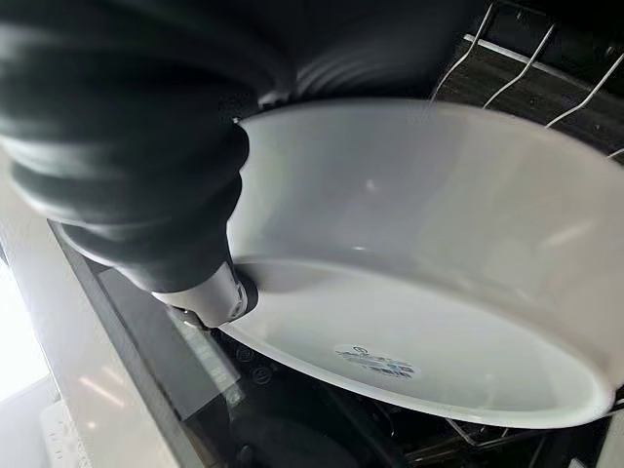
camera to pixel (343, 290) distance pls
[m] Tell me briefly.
The depth of pixel (343, 290) is 0.098m.
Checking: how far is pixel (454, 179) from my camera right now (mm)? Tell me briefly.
The camera is separated from pixel (454, 179) by 75mm.
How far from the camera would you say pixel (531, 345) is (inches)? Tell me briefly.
Along the camera's viewing axis, pixel (531, 345) is 3.3in out.
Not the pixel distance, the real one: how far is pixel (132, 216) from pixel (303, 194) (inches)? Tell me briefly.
The real-world distance between pixel (132, 216) and pixel (303, 194) is approximately 1.8in.
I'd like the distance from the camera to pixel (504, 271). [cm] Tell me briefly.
Relative to the camera, pixel (504, 271) sits at a depth of 7.7cm.
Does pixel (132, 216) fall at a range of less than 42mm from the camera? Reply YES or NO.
NO
